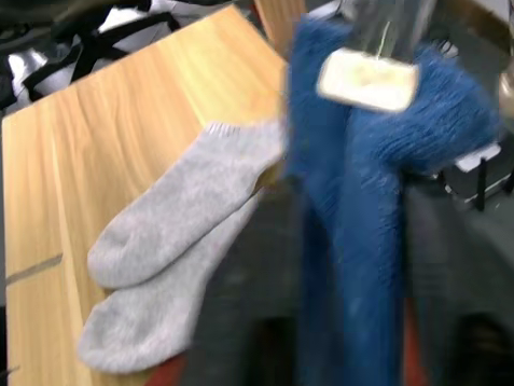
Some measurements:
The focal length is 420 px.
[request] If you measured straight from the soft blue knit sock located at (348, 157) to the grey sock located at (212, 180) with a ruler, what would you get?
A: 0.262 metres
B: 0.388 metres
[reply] A
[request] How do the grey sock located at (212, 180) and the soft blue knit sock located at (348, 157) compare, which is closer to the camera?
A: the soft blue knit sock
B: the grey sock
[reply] A
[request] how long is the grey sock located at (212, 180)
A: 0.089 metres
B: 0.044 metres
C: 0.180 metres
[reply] C
